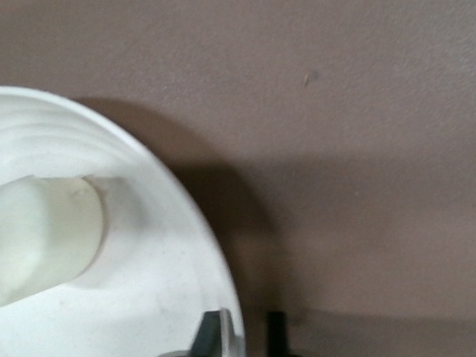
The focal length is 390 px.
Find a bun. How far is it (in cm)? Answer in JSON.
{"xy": [28, 240], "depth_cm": 13.2}
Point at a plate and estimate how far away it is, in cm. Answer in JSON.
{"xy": [124, 322], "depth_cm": 17.2}
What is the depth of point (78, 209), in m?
0.15
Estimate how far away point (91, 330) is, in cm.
17.8
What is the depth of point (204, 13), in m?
0.15
